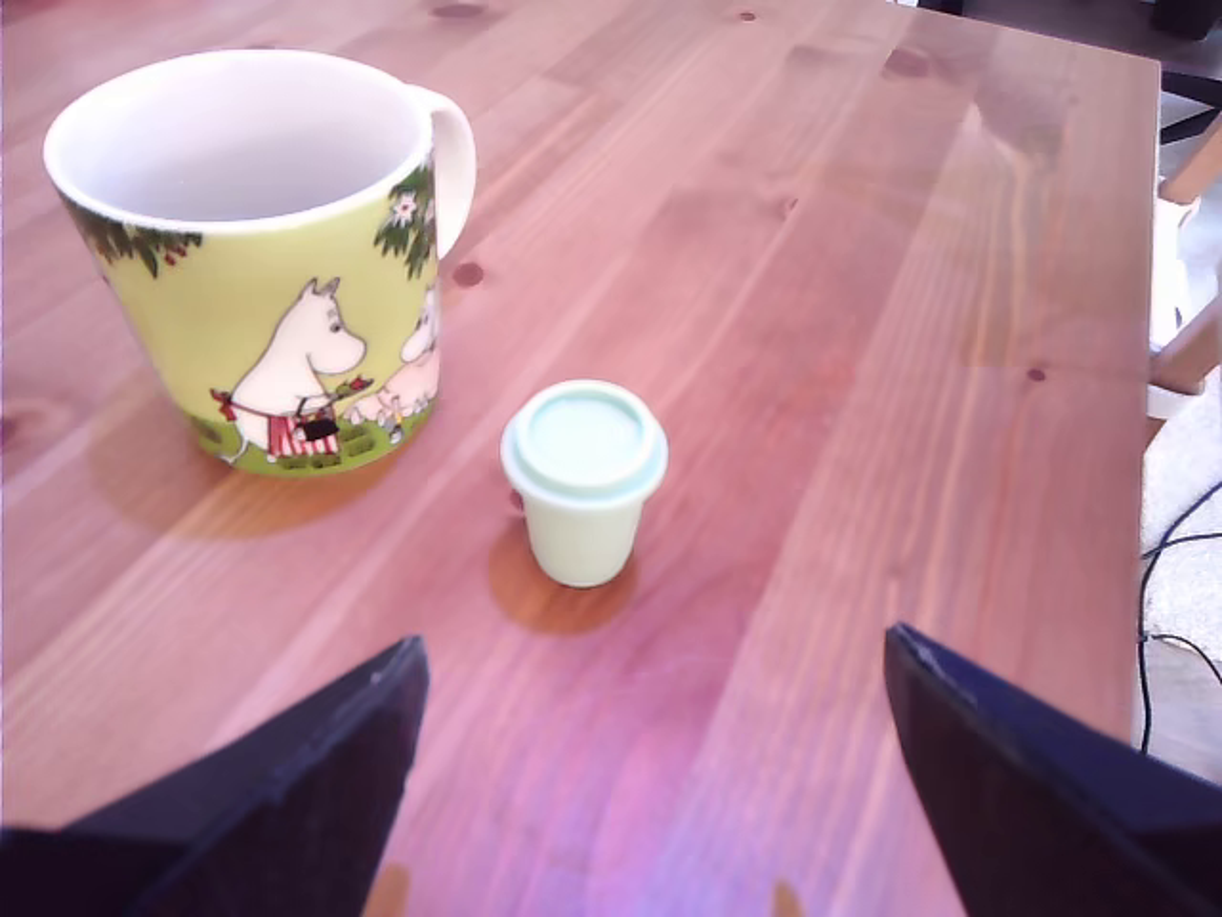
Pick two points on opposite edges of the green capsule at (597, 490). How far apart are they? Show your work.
Real span ≈ 4.8 cm
Endpoints: (560, 382), (623, 567)
Span in the image = sqrt((623 - 560)^2 + (567 - 382)^2) = 195 px
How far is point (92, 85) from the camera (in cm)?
37.1
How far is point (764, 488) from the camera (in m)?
0.236
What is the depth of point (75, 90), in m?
0.367
